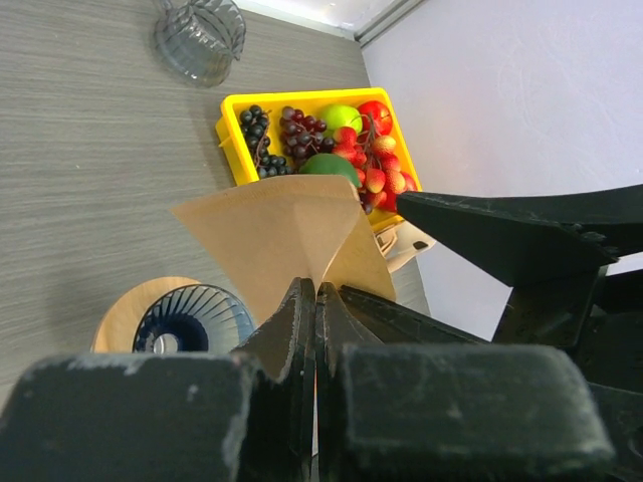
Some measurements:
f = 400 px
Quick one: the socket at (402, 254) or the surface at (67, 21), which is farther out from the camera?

socket not visible

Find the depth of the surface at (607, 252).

6.0 inches

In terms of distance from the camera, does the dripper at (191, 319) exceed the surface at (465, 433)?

yes

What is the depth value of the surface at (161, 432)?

1.2 inches

